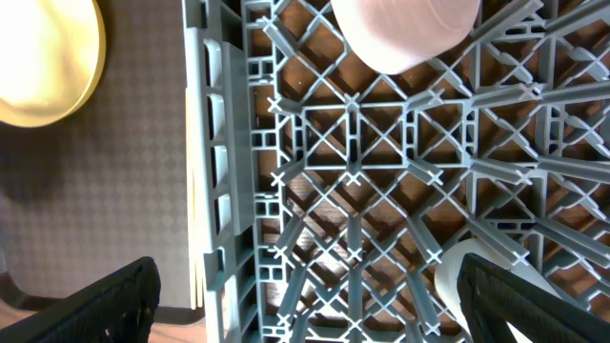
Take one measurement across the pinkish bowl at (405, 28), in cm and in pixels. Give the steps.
True size ≈ 7.6 cm
Opposite edges: (345, 37), (464, 37)
Size in pixels = 464 − 345 = 119 px
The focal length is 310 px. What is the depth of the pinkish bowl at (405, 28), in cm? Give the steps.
Depth = focal length × true size / size in pixels = 310 × 7.6 / 119 = 19.8 cm
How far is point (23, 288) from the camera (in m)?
0.386
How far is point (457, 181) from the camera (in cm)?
27.2
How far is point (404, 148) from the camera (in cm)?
27.4
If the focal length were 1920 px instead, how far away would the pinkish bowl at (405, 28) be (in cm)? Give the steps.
Depth = focal length × true size / size in pixels = 1920 × 7.6 / 119 = 122.6 cm
